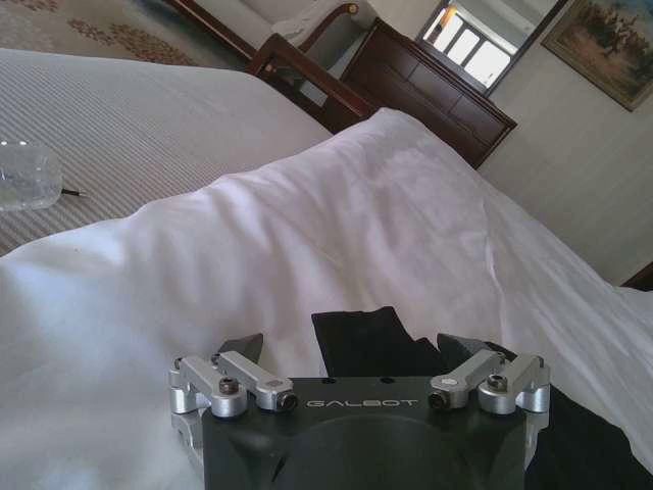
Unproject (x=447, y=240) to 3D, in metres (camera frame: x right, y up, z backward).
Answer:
(0.163, 0.015, -0.552)

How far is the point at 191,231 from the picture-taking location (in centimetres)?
24.8

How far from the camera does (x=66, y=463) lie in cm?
12.6

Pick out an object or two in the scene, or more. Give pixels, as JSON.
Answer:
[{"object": "black sleeve", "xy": [367, 342]}]

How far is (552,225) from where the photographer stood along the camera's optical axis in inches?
125.71

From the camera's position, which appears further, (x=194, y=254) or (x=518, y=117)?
(x=518, y=117)

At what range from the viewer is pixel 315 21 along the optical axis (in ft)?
8.16

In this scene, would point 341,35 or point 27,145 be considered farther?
point 341,35

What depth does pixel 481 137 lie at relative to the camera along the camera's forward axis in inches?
106.37

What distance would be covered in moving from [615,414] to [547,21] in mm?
3127

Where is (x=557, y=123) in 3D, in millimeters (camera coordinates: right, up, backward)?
(1688, 944, -2944)

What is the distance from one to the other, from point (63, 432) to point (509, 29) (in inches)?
134.33

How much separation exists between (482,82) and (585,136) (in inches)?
33.48

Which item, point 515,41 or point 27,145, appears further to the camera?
point 515,41

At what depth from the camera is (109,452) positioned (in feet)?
0.44

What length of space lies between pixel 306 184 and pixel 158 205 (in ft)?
0.53

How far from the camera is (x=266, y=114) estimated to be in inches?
43.31

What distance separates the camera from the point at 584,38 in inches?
107.42
